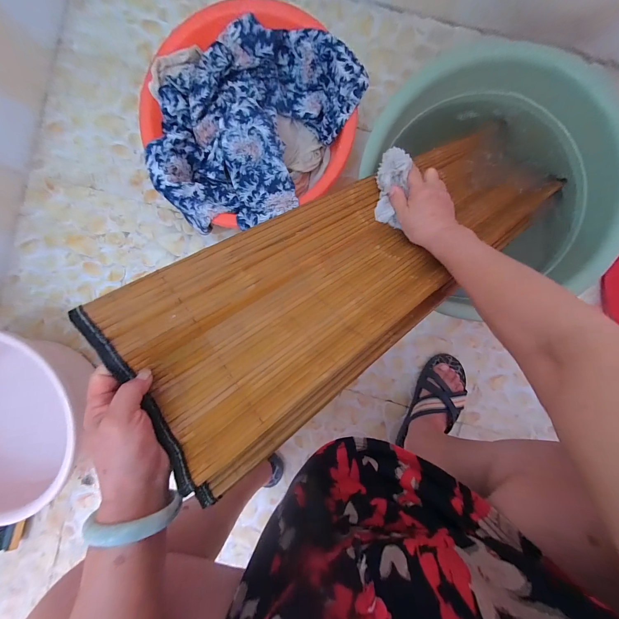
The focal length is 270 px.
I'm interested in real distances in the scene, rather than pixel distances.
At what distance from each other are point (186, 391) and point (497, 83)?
688mm

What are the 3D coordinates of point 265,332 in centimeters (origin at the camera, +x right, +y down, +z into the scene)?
(-5.7, 3.0, 34.5)

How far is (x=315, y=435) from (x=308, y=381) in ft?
1.403

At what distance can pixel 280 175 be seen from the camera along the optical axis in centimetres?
52.1

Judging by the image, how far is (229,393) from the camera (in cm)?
30.4

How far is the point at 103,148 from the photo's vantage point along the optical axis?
0.640 meters

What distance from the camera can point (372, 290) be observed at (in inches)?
15.19

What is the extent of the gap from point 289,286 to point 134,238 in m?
0.503

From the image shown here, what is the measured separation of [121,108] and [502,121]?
82.5cm

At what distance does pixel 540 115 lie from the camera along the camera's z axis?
0.471 meters

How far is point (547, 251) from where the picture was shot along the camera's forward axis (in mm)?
500

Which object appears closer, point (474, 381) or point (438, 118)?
point (438, 118)

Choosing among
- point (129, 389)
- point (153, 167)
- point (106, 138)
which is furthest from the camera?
point (106, 138)

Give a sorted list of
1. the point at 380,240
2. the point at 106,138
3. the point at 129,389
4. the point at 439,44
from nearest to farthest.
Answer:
the point at 129,389
the point at 380,240
the point at 439,44
the point at 106,138

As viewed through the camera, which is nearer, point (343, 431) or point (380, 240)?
point (380, 240)

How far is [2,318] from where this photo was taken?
2.183 ft

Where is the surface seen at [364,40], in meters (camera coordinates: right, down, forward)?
(0.119, -0.580, 0.577)

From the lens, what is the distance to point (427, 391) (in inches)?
23.34

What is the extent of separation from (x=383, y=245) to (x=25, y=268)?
0.864 metres

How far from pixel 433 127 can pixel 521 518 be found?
59.5cm

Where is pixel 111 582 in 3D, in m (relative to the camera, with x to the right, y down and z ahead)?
(-0.155, 0.214, 0.209)

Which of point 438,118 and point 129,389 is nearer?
point 129,389

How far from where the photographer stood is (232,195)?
53.3 centimetres
